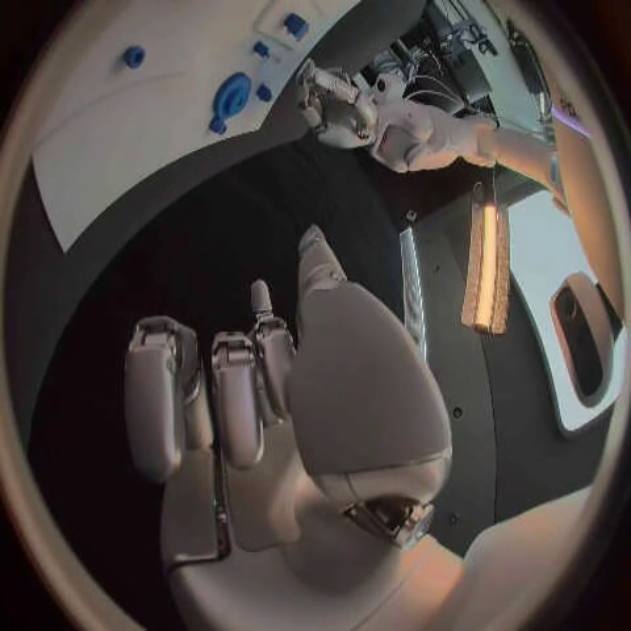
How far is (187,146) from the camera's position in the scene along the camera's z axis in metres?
0.171

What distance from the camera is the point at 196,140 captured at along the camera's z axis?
0.581 feet
